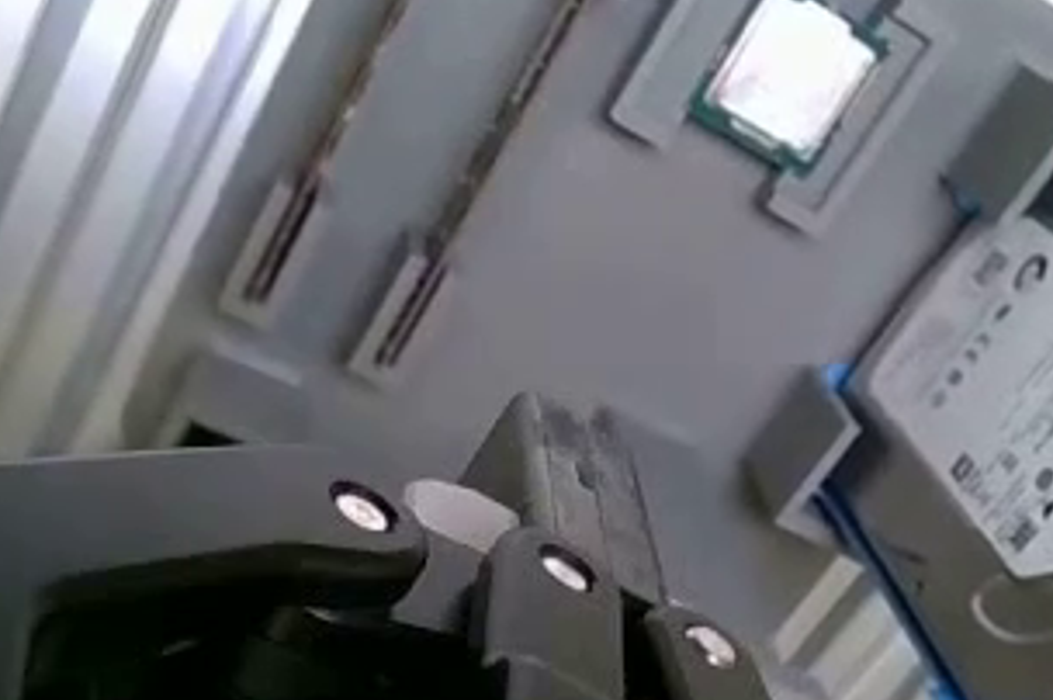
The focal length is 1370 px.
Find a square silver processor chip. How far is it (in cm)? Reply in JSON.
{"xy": [791, 71], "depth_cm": 32.6}
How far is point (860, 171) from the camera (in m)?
0.34
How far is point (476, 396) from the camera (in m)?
0.38
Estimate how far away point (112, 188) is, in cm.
34.8
